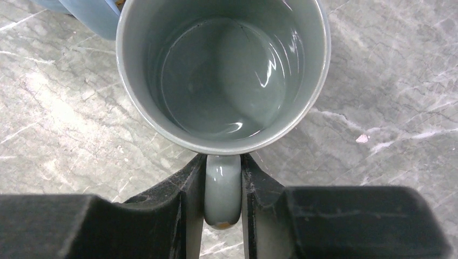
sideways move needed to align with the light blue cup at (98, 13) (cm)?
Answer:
6.6cm left, more or less.
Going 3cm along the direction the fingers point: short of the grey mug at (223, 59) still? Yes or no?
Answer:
Yes
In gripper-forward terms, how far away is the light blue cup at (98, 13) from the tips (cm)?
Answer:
Roughly 4.3cm.
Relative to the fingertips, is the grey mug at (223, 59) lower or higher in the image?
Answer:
In the image, the grey mug at (223, 59) appears higher than the fingertips.
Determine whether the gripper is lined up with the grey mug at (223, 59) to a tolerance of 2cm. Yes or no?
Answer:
No
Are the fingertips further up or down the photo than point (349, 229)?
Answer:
In the photo, the fingertips appear further up.
